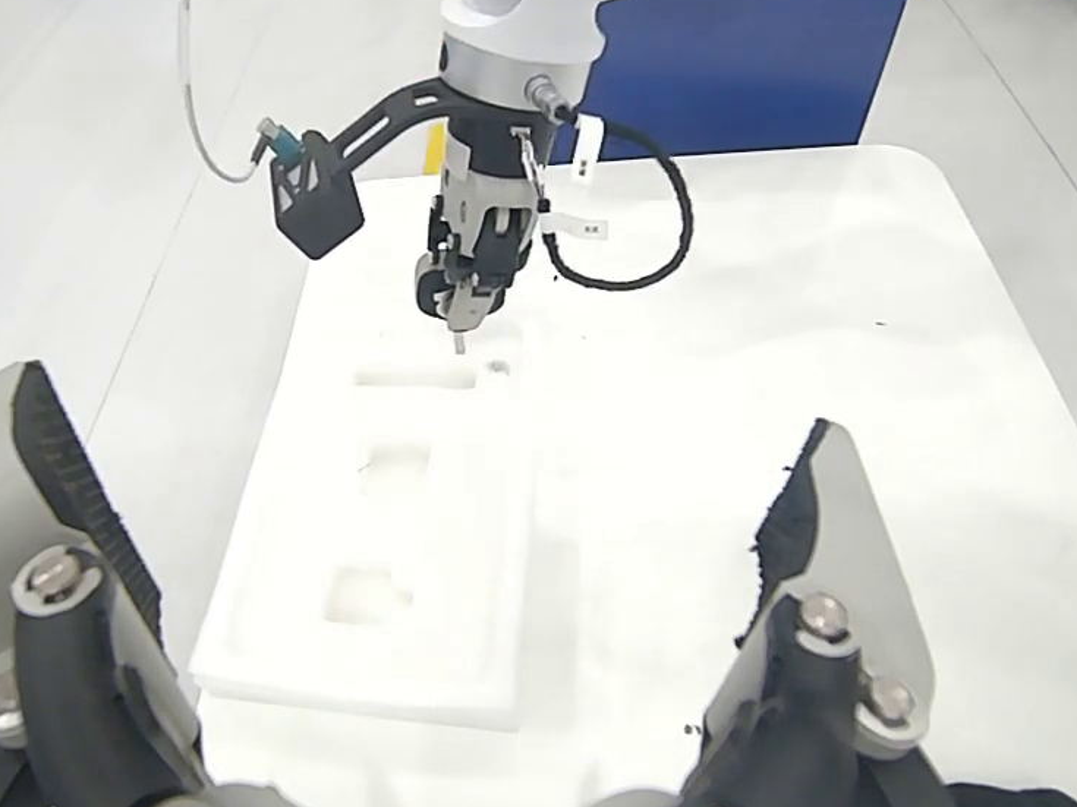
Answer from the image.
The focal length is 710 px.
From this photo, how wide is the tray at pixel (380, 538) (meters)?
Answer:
0.200 m
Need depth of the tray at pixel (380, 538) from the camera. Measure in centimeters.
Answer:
It's about 46.5 cm away.
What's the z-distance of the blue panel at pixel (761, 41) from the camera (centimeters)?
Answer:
I'd say 64.2 cm.
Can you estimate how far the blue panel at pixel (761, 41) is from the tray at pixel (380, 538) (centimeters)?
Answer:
Estimated: 57.0 cm.
